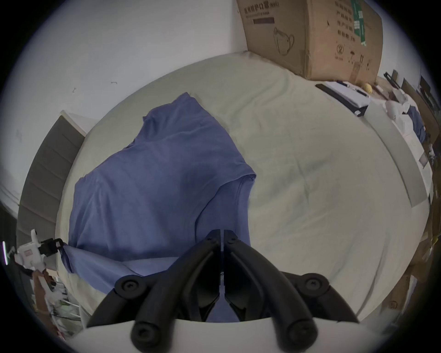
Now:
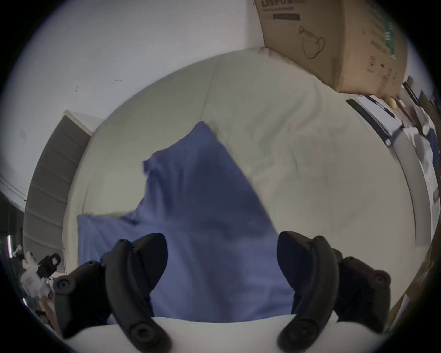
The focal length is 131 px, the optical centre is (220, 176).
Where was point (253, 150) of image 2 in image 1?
[225, 120]
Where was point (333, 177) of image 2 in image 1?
[297, 134]
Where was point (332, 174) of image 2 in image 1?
[295, 131]
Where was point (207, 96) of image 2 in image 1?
[192, 89]
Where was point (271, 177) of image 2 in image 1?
[239, 135]
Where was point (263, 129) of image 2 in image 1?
[234, 106]
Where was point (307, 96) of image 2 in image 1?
[276, 82]
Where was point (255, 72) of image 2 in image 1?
[234, 70]
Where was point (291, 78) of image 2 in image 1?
[264, 72]
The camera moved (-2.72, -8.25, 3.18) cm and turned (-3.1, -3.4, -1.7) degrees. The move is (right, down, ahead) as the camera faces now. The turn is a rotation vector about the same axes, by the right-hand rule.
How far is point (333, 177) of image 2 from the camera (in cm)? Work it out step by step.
In image 1: (297, 134)
Lens distortion: too large to triangulate
Depth by eye ≈ 15.2 cm
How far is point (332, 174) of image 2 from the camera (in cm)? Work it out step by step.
In image 1: (295, 131)
Lens distortion: too large to triangulate
Depth by eye ≈ 15.5 cm
